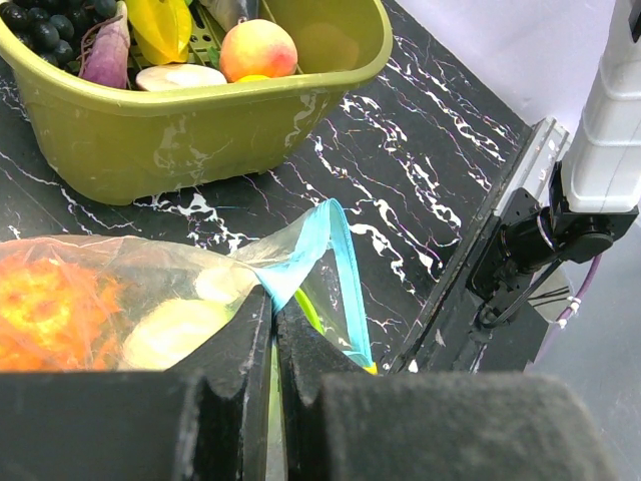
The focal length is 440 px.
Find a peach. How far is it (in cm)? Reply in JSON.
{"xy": [259, 47], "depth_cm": 38.7}
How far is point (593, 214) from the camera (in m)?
0.41
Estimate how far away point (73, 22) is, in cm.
35.0
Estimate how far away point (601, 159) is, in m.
0.36
